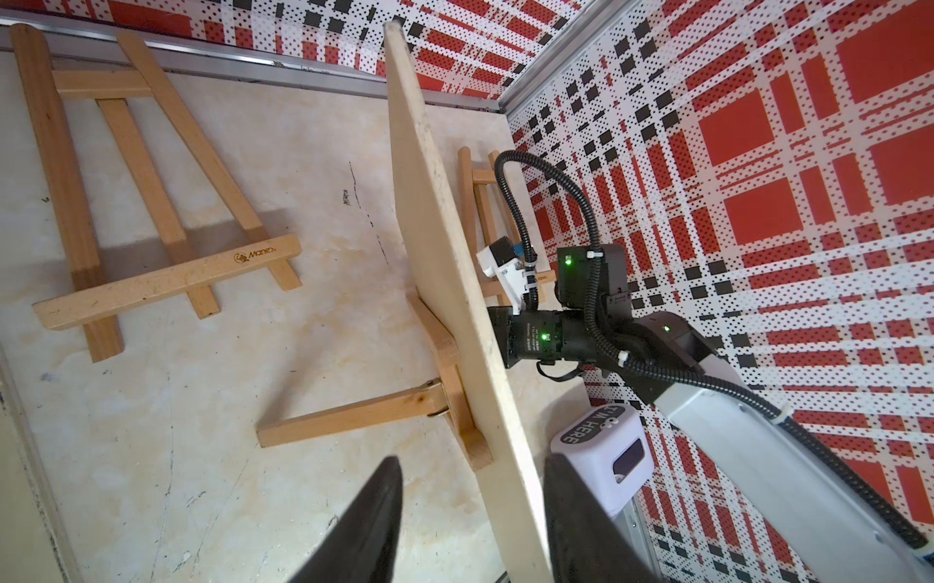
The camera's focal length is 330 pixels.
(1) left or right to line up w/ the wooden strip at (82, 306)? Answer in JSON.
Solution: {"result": "left"}
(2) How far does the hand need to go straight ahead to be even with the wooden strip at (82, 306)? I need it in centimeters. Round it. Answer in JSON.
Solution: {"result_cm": 17}
